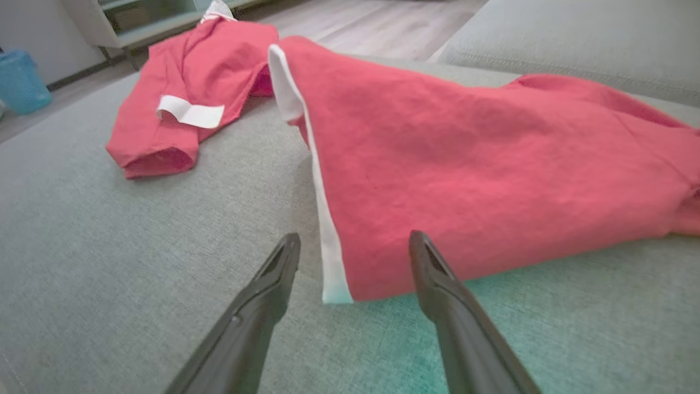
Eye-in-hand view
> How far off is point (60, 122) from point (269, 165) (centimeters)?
34.5
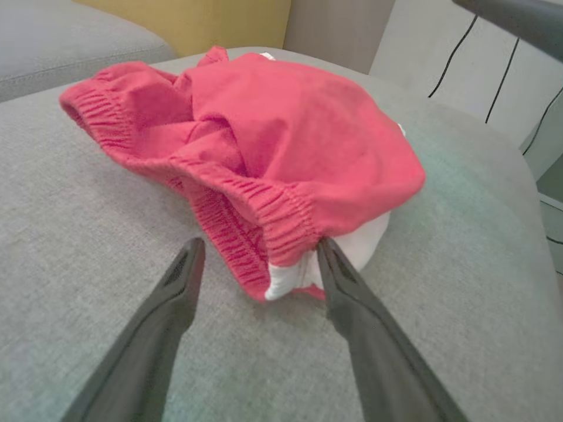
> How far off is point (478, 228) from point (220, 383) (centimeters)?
22.8
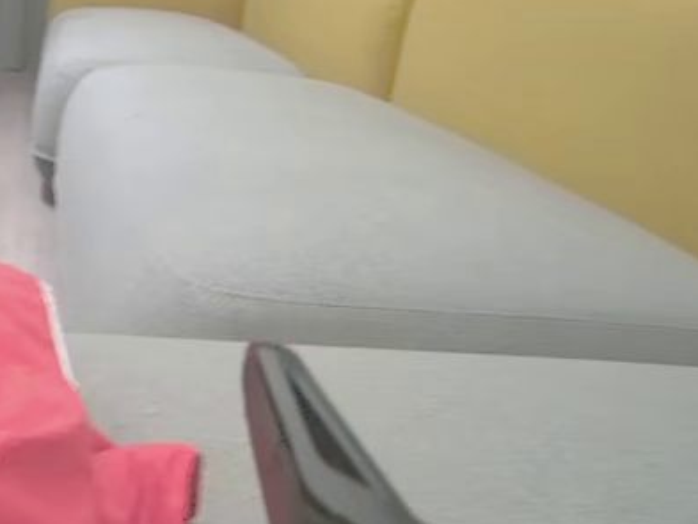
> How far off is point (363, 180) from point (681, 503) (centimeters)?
53.7
